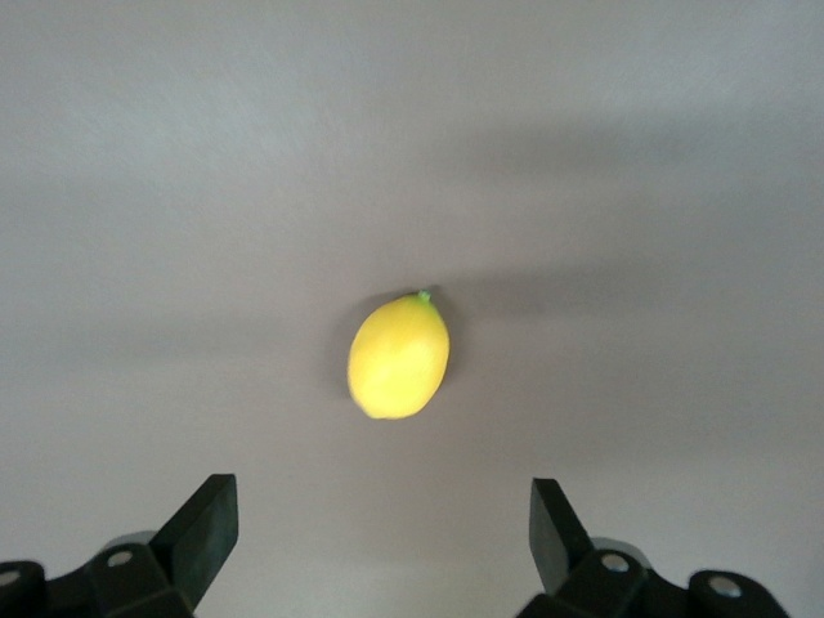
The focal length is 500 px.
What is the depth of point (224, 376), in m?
0.37
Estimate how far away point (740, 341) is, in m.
0.36
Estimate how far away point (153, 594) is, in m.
0.09
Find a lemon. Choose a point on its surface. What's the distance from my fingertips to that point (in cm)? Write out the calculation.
Where the fingertips would meet: at (384, 503), depth ≈ 16.4 cm
Lemon: at (399, 353), depth ≈ 30.7 cm
Ahead = object depth - fingertip depth = 30.7 - 16.4 = 14.3 cm
Right of the fingertips ≈ 0.0 cm
Down from the fingertips ≈ -3.8 cm
Distance = √(ahead² + right² + down²) = √(14.3² + 0.0² + (-3.8)²) = 14.8 cm
